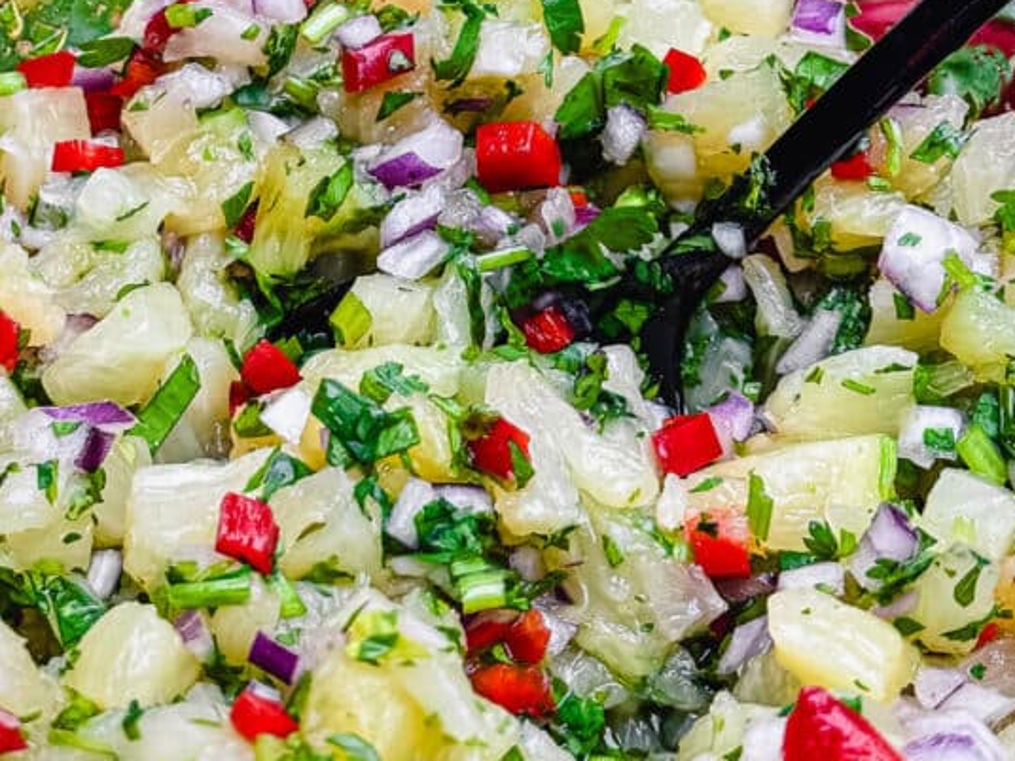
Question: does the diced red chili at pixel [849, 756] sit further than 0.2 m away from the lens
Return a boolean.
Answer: true

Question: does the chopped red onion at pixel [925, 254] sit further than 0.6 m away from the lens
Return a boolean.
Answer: false

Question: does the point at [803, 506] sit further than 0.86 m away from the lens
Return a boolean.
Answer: false

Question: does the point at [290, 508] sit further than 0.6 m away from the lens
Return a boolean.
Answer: false

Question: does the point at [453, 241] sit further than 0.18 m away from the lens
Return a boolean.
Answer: true

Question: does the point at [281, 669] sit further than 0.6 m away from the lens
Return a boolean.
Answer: false

